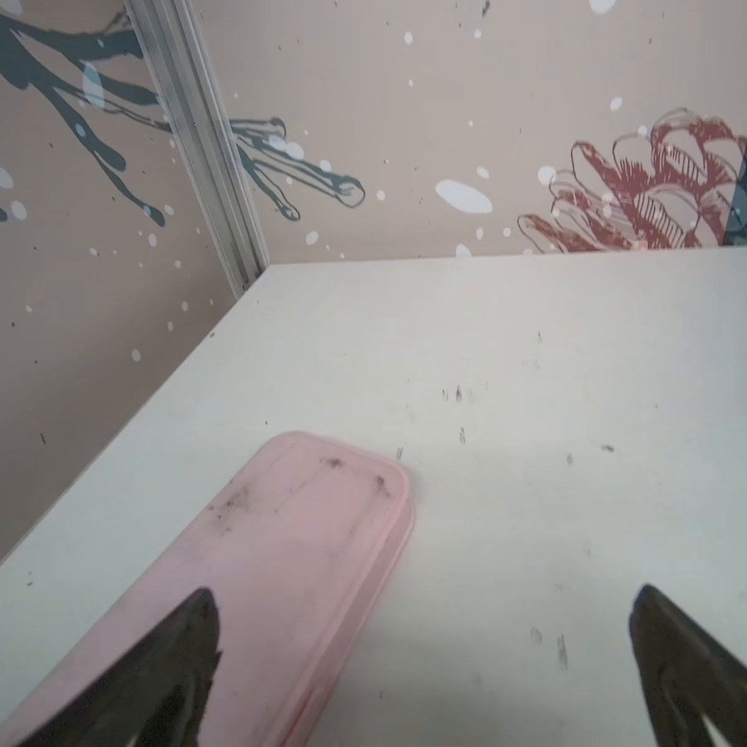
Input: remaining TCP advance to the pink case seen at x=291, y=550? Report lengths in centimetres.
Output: 6.2
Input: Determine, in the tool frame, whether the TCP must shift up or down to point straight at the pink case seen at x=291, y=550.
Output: down
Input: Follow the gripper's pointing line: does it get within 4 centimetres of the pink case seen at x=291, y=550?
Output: nope
